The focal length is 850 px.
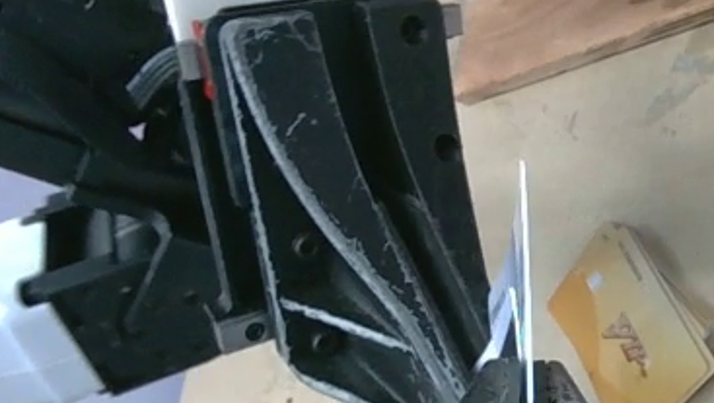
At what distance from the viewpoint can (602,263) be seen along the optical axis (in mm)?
376

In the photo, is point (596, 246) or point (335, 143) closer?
point (335, 143)

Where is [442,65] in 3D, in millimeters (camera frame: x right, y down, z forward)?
(23, -36, 224)

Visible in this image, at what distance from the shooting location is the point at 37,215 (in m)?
0.356

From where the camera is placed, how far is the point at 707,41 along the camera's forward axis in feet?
1.231

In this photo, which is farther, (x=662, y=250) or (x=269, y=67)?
(x=662, y=250)

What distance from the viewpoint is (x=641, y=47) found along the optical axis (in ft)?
1.359

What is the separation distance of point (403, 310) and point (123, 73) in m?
0.132

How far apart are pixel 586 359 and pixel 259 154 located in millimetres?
214

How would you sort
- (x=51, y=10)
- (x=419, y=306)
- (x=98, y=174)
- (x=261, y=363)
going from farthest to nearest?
(x=261, y=363) > (x=98, y=174) > (x=51, y=10) > (x=419, y=306)

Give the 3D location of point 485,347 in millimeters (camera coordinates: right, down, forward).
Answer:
(31, 35, 203)

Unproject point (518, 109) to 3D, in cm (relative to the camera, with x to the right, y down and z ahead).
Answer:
(9.5, -5.4, 49.1)

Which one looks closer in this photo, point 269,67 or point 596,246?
point 269,67

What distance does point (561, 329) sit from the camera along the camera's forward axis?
40.7 centimetres

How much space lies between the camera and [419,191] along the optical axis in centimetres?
21.4

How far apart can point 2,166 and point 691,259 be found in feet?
0.860

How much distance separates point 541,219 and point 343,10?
0.249 m

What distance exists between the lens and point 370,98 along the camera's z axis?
222mm

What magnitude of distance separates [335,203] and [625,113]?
0.247 m

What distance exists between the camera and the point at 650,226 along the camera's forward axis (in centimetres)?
37.3

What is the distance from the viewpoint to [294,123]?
0.702ft

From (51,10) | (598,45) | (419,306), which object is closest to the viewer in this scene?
(419,306)

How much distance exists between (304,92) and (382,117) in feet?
0.066
